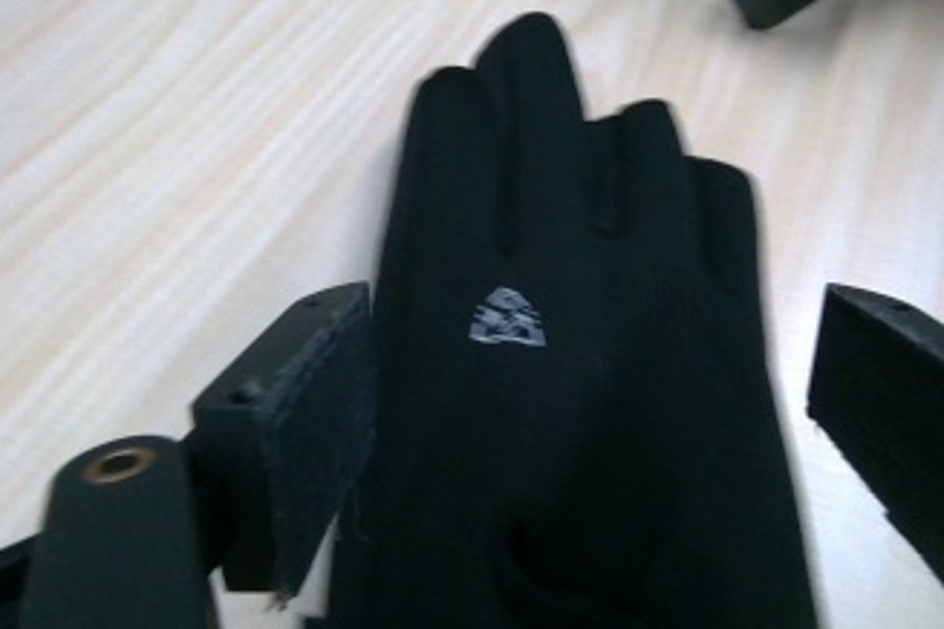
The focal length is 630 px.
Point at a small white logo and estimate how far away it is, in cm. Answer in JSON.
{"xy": [503, 318], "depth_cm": 14.1}
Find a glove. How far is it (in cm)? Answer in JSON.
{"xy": [575, 497], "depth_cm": 12.7}
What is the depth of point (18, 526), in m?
0.141
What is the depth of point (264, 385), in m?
0.067
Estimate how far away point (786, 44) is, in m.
0.240
